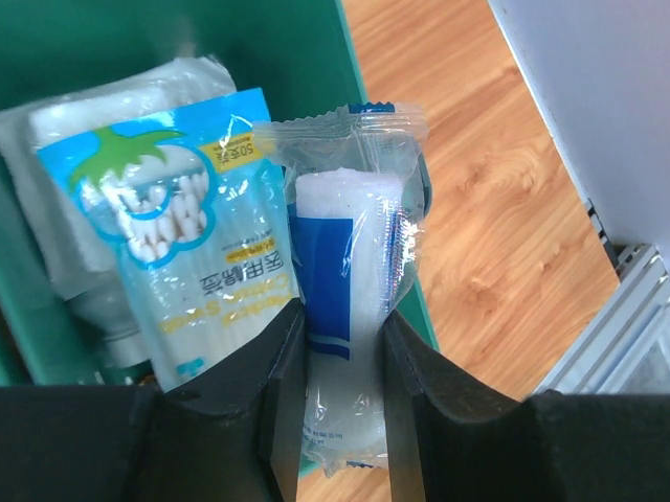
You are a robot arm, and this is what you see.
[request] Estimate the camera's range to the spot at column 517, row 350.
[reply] It's about 0.412 meters away.
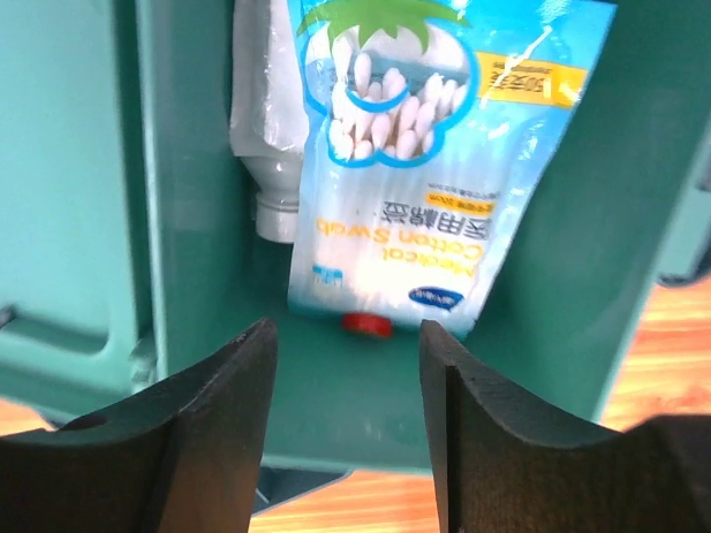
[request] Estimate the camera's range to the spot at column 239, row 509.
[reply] It's about 0.103 meters away.
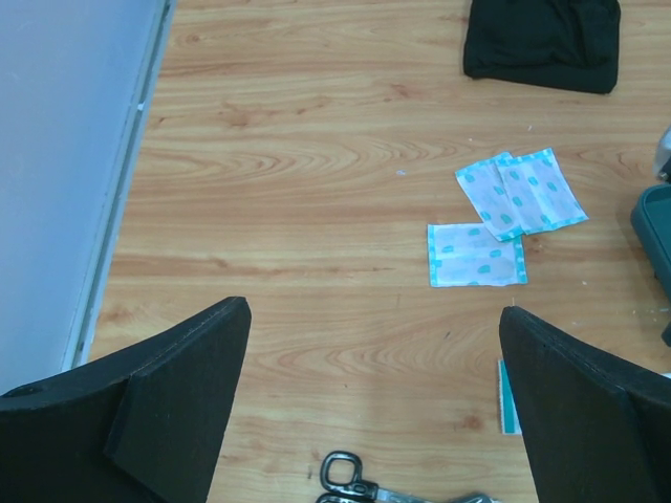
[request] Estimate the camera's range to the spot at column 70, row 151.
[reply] It's about 0.488 meters away.
